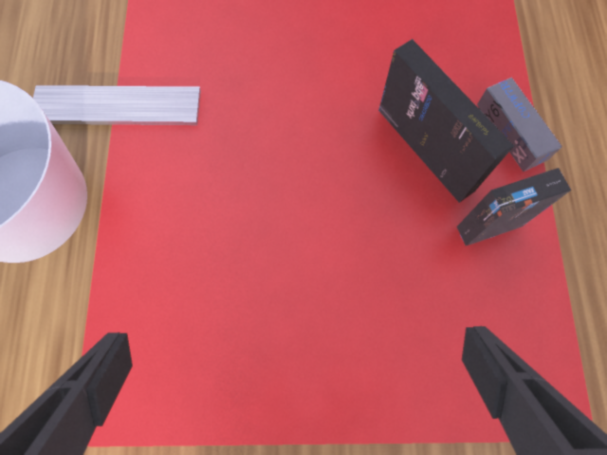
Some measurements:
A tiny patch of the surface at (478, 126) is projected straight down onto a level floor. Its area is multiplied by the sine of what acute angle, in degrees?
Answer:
90
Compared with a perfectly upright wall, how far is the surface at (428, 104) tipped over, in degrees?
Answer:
0
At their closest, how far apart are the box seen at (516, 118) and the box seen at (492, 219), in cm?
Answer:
2.7
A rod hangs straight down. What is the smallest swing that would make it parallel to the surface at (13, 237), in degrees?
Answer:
8
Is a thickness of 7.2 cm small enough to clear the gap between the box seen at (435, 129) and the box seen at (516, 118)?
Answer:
No.
